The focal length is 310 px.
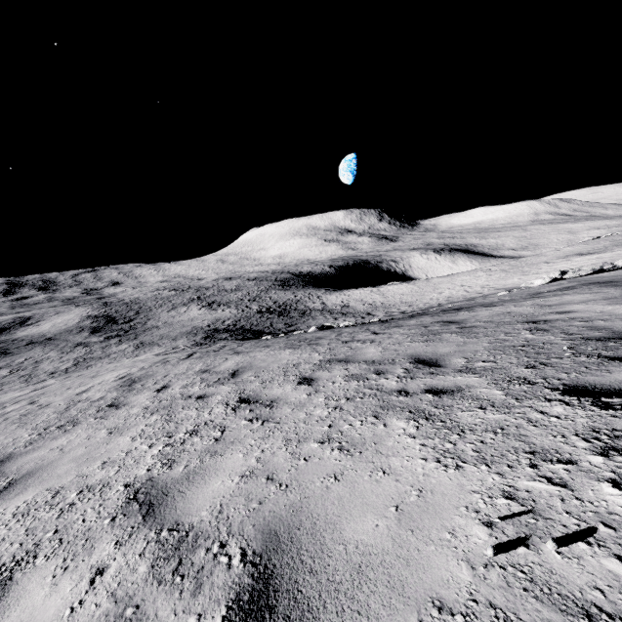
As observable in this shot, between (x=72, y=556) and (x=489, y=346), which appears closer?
(x=72, y=556)

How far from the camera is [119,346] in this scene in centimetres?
3607

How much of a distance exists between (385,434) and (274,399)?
2.15m

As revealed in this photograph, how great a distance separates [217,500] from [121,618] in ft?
2.86

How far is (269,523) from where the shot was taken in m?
2.09

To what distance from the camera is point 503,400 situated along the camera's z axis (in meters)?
3.01

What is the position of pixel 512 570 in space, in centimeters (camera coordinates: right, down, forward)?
(90, 116, 140)

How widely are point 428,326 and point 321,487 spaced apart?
6.88 meters

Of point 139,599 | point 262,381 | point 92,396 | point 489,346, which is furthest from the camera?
point 92,396

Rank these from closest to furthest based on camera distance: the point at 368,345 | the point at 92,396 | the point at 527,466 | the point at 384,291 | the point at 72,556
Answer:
the point at 527,466, the point at 72,556, the point at 368,345, the point at 92,396, the point at 384,291

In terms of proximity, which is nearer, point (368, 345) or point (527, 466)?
point (527, 466)

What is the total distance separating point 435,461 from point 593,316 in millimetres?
5552

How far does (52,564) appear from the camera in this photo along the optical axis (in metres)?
2.23

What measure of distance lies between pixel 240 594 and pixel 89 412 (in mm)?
6962

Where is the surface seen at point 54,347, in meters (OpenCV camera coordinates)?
(-33.35, 4.74, 40.48)

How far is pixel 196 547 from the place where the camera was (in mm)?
2031

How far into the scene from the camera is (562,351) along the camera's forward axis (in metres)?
4.06

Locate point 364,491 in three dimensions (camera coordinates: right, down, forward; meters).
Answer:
(0.37, 1.27, 2.18)

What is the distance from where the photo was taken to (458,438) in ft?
8.37

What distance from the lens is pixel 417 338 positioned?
6878 millimetres

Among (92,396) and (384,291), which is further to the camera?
(384,291)

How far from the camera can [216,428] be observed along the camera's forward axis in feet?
13.3

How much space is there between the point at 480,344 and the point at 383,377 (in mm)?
1910
